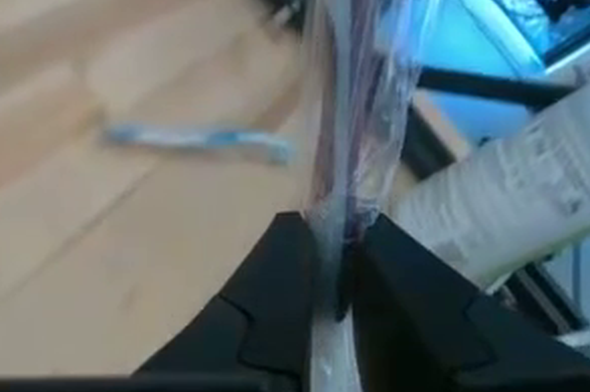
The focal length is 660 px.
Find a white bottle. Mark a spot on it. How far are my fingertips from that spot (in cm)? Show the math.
Where the fingertips would meet: pixel (332, 228), depth ≈ 11.0 cm
White bottle: pixel (570, 177), depth ≈ 48.7 cm
Ahead = object depth - fingertip depth = 48.7 - 11.0 = 37.7 cm
Right of the fingertips ≈ 21.4 cm
Down from the fingertips ≈ 2.8 cm
Total distance = √(ahead² + right² + down²) = √(37.7² + 21.4² + 2.8²) = 43.4 cm
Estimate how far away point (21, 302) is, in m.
0.31
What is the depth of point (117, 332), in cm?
34.0
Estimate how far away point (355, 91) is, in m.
0.09
